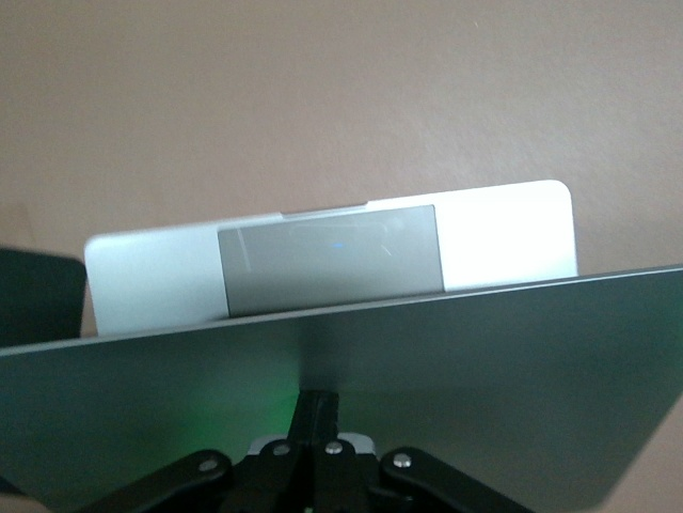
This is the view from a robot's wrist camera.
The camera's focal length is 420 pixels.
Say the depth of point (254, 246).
~25.7 cm
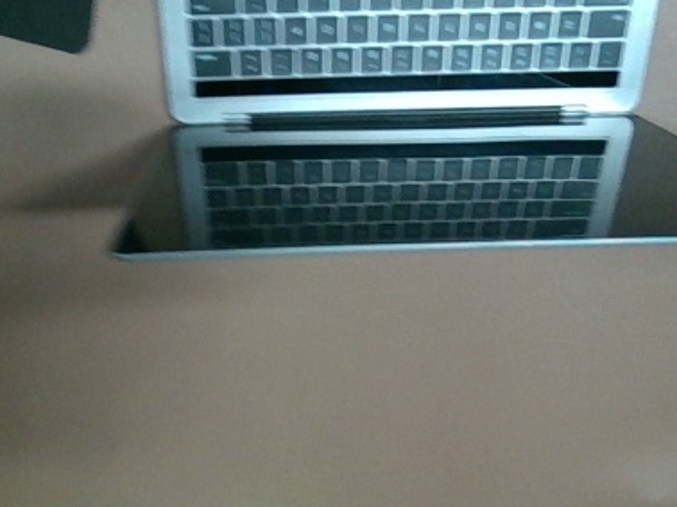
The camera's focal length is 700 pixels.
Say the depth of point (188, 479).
~56.4 cm
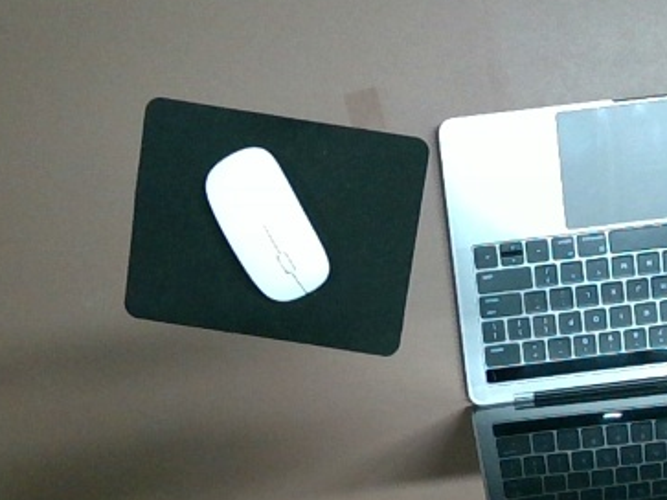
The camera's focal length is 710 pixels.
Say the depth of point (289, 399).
~54.1 cm
